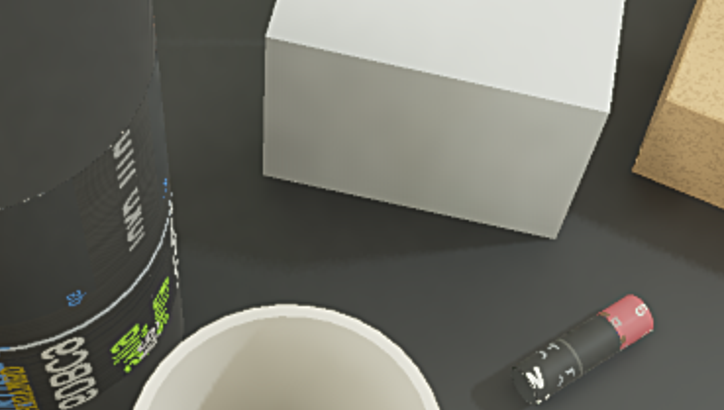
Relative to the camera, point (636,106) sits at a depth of 19.5 in.
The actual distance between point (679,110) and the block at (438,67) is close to 3.7 in.
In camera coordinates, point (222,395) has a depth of 13.8 in.
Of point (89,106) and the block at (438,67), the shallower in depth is point (89,106).
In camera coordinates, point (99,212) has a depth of 12.0 in.
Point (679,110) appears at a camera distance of 17.4 in.
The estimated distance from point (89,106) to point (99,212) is 1.6 in.
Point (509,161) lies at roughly 16.9 in from the camera.
